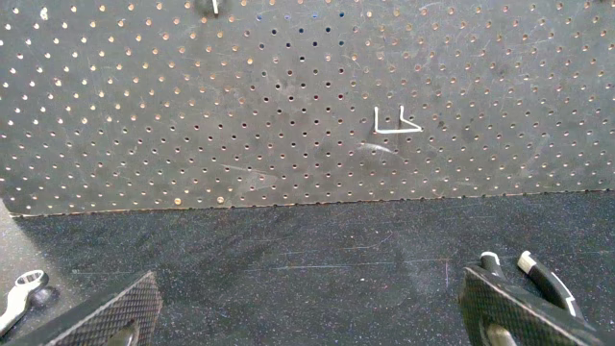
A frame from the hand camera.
how far from the pegboard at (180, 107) are the gripper tips right now

About 28.1 cm.

Find: distance between gripper tips and the wrench.

About 31.1 cm.

